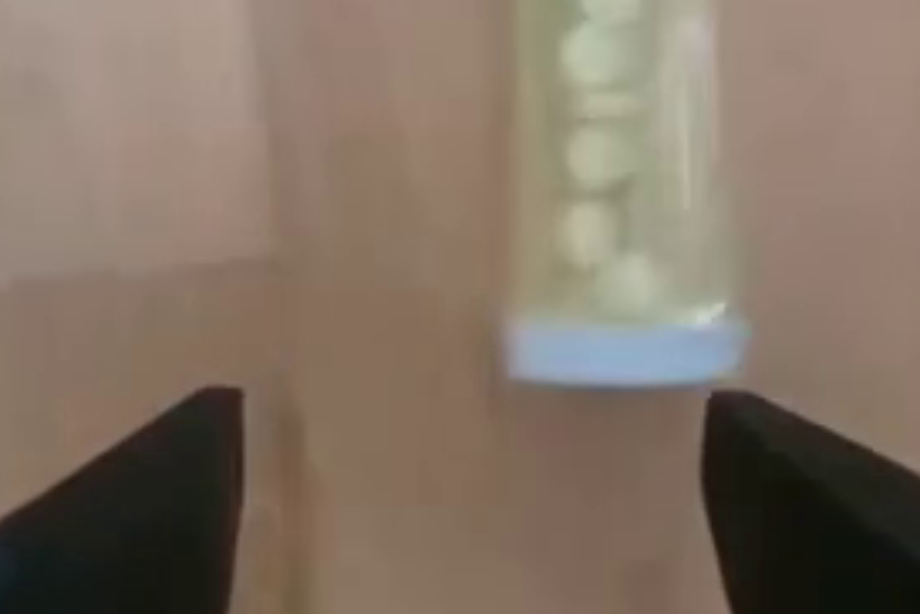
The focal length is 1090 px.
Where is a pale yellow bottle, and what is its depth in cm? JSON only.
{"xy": [618, 116], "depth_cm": 14.3}
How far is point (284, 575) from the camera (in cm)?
14.3
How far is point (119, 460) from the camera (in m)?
0.087
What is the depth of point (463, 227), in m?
0.143
